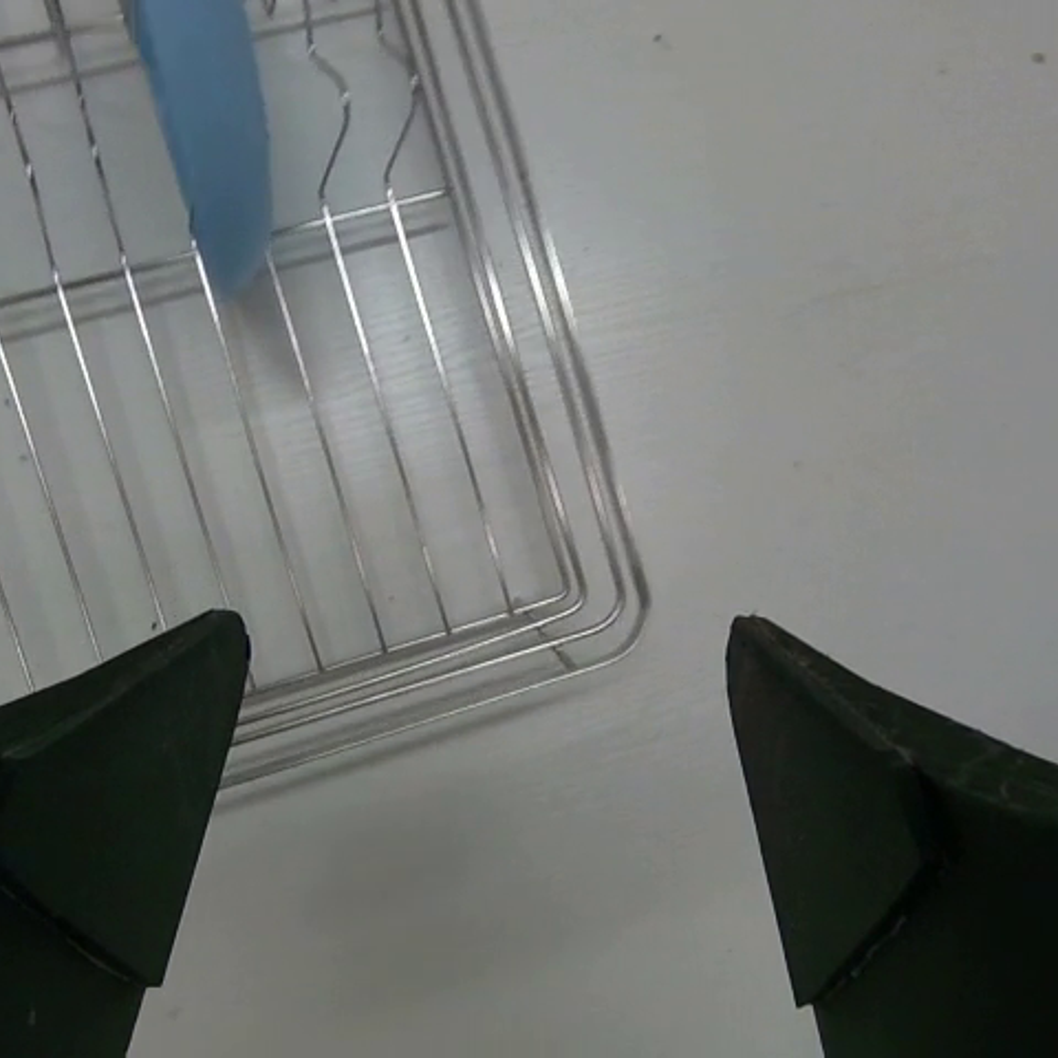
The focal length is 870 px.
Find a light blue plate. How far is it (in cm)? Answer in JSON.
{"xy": [192, 42], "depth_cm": 22.4}
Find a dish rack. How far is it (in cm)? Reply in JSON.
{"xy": [84, 452], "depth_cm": 39.6}
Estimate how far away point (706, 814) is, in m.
0.432
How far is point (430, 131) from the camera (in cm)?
41.6
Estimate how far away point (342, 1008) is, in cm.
41.1
